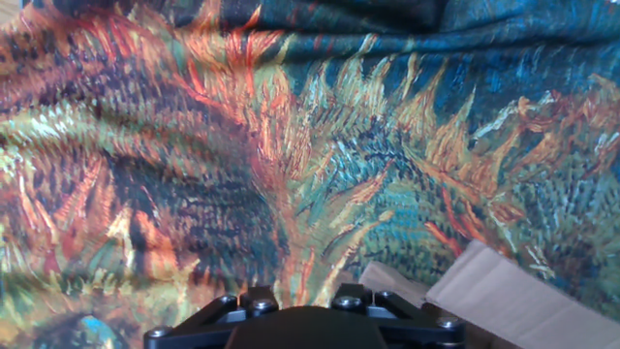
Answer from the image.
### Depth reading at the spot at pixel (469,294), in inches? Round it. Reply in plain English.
It's about 11 inches away.

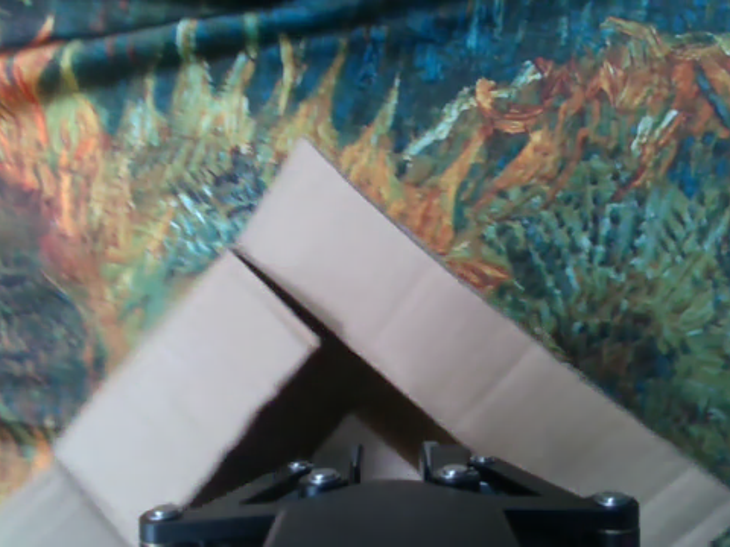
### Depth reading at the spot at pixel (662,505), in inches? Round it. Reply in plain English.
It's about 9 inches away.

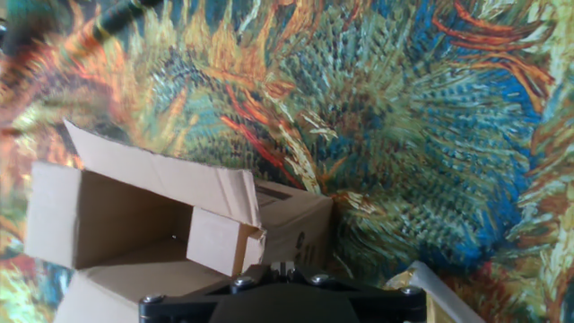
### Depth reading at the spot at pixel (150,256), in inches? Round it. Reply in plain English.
It's about 18 inches away.

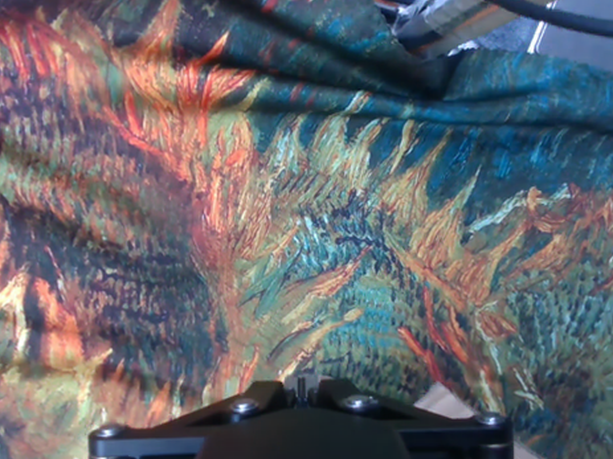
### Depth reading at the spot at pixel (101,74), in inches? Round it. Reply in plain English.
It's about 16 inches away.

